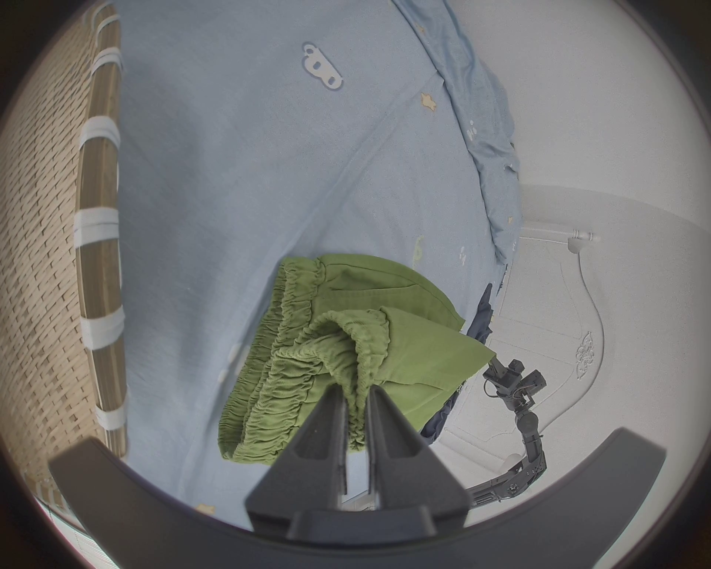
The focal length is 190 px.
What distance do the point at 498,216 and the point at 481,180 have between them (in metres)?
0.17

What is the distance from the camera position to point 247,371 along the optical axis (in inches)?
4.94

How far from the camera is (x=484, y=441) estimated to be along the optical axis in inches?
26.11

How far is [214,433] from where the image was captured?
0.12 metres

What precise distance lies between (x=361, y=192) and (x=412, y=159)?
0.349 ft

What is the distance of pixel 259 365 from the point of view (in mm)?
127

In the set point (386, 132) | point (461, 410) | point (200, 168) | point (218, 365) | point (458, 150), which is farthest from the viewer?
point (461, 410)

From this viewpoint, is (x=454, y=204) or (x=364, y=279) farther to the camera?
(x=454, y=204)

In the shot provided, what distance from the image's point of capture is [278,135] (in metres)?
0.11

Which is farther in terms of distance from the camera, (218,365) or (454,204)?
(454,204)

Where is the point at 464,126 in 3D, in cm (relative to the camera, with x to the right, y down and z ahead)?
(23.0, -33.2, 29.8)

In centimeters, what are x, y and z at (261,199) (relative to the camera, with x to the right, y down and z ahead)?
(-6.3, -5.7, 11.4)

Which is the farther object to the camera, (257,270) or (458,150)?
(458,150)

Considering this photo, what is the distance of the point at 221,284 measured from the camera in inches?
4.27

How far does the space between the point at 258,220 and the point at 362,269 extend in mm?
96

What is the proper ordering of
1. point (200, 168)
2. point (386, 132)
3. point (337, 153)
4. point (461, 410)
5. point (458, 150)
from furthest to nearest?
1. point (461, 410)
2. point (458, 150)
3. point (386, 132)
4. point (337, 153)
5. point (200, 168)

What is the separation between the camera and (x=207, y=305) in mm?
104

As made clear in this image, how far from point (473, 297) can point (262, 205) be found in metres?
0.60

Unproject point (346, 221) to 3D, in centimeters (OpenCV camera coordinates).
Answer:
(-0.8, -5.7, 16.7)

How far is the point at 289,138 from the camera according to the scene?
11.5 cm

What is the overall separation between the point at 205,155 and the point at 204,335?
11.4cm

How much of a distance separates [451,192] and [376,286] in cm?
24.7

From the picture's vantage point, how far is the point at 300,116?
4.50 inches
